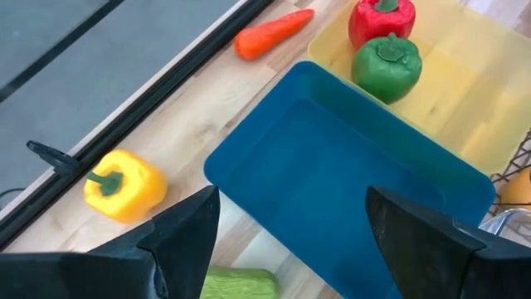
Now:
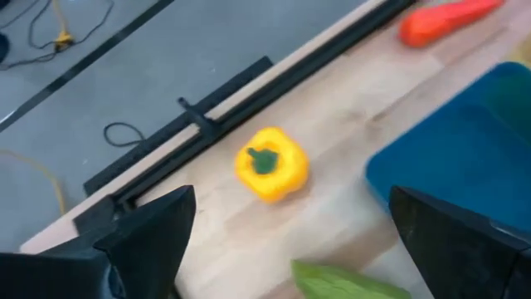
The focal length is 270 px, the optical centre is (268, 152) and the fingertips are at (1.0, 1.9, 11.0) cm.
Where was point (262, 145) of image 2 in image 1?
[107, 169]
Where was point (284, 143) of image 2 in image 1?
[129, 162]
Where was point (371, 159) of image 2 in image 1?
[208, 161]
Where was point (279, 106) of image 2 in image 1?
[139, 132]
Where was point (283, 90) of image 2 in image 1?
[139, 115]
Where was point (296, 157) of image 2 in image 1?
[141, 172]
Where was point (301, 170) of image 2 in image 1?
[150, 184]
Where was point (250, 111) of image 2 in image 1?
[111, 142]
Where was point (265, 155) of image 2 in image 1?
[108, 177]
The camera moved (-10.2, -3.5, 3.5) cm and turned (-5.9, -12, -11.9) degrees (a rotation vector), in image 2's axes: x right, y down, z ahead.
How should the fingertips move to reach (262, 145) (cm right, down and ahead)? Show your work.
Match in image 1: (107, 169)
Lens distortion: small
With the camera's turn undone = (107, 169) rotated by (5.9, 12, 11.9) degrees = (178, 116)
Parallax in x = 178 - 262 = -84 px
Pixels from centre = 178 - 268 = -90 px
Depth = (focal length * move right - pixels from centre * move ahead) / parallax = (270 * (-10.2) - (-90) * 3.5) / (-84) = (-2754 - (-315)) / (-84) = -2439 / (-84) = 29.0 cm
Right of the camera = (x - centre x) * depth / focal length = (262 - 268) * 29.0 / 270 = -0.6 cm
Down from the camera = (y - centre y) * depth / focal length = (145 - 152) * 29.0 / 270 = -0.8 cm
Offset = (right, down, depth) - fingertips = (-0.6, -0.8, 29.0) - (1.0, 1.9, 11.0) = (-1.6, -2.7, 18.0) cm
Between the fingers? no
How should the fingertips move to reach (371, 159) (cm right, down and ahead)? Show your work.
Match in image 1: (208, 161)
Lens distortion: small
With the camera's turn undone = (208, 161) rotated by (5.9, 12, 11.9) degrees = (267, 127)
Parallax in x = 267 - 371 = -104 px
Pixels from centre = 267 - 268 = -1 px
Depth = (focal length * move right - pixels from centre * move ahead) / parallax = (270 * (-10.2) - (-1) * 3.5) / (-104) = (-2754 - (-3.5)) / (-104) = -2750.5 / (-104) = 26.4 cm
Right of the camera ≈ 10.2 cm
Down from the camera ≈ 0.8 cm
Offset = (right, down, depth) - fingertips = (10.2, 0.8, 26.4) - (1.0, 1.9, 11.0) = (9.2, -1.1, 15.4) cm
Between the fingers? no
